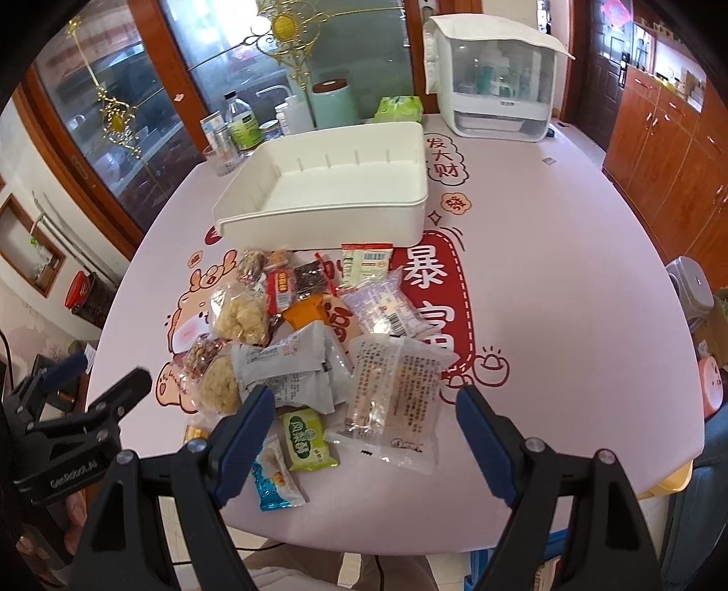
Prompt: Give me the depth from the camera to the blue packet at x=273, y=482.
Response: In camera coordinates, the blue packet at x=273, y=482 has a depth of 231 mm.

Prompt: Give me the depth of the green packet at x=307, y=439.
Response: In camera coordinates, the green packet at x=307, y=439 has a depth of 252 mm.

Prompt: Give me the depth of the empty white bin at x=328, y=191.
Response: In camera coordinates, the empty white bin at x=328, y=191 has a depth of 463 mm.

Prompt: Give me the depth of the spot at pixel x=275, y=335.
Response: In camera coordinates, the spot at pixel x=275, y=335 has a depth of 336 mm.

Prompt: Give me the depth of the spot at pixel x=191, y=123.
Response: In camera coordinates, the spot at pixel x=191, y=123 has a depth of 574 mm.

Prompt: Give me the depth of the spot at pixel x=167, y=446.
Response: In camera coordinates, the spot at pixel x=167, y=446 has a depth of 280 mm.

